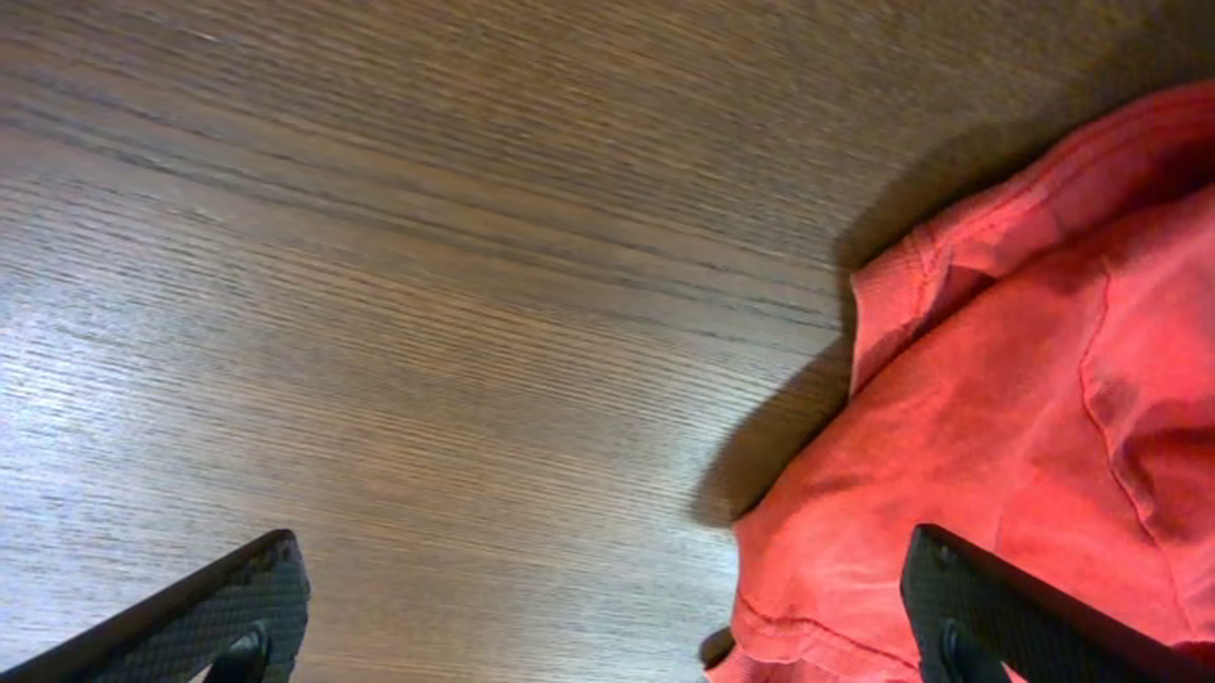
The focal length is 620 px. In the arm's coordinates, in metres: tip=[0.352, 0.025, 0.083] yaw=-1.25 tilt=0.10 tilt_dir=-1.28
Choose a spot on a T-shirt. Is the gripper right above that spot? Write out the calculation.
T-shirt: pixel (1018, 435)
Where the gripper would land: (575, 315)
Offset right in the picture ≈ 0.127 m
Offset up in the picture ≈ -0.028 m
Picture right, in the arm's axes = (cos(yaw), sin(yaw)) = (cos(-1.25), sin(-1.25)) = (0.315, -0.949)
Picture up, in the arm's axes = (-sin(yaw), cos(yaw)) = (0.949, 0.315)
Move = offset right · picture right + offset up · picture up = 0.127 · (0.315, -0.949) + (-0.028) · (0.949, 0.315) = (0.013, -0.129) m
New position = tip + move = (0.352, 0.025) + (0.013, -0.129) = (0.365, -0.104) m
Distance to move = √(0.013² + (-0.129)²) = 0.130 m
Lined up (within 0.02 m)? 0.130 ≥ 0.02, so no
